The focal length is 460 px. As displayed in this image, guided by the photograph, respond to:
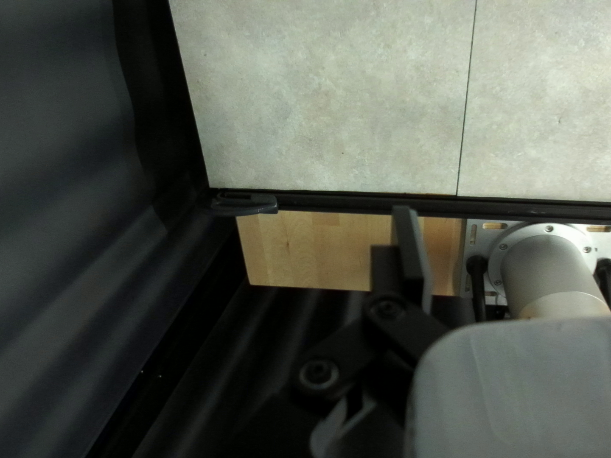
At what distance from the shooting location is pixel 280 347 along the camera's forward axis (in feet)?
2.766

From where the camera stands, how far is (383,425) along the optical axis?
0.717m

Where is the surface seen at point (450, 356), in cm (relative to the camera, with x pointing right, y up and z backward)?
(2.4, -2.1, -7.4)

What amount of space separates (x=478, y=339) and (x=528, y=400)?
1.3 cm

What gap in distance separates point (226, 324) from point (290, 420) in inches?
33.87

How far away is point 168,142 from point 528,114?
553 mm

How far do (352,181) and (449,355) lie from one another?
469mm

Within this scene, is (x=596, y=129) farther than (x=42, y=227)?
No

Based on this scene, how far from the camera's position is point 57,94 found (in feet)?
1.723

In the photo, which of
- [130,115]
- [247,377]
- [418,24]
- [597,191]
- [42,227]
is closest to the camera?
[418,24]

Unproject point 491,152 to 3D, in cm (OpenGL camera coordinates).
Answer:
(20.1, 8.4, -48.0)

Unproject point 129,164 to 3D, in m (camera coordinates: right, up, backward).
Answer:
(-0.251, 0.093, -0.681)

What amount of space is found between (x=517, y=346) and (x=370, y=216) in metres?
0.488

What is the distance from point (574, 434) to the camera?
0.194 feet

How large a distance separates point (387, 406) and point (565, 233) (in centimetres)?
47.4

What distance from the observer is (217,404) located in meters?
0.759

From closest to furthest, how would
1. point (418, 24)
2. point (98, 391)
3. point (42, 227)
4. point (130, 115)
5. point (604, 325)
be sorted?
point (604, 325) < point (418, 24) < point (42, 227) < point (130, 115) < point (98, 391)

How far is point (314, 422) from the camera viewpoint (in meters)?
0.089

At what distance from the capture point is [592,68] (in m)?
0.416

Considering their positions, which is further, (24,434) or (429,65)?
(24,434)

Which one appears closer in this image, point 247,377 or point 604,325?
point 604,325

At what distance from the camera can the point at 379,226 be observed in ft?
1.846

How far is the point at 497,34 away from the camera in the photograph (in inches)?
16.54
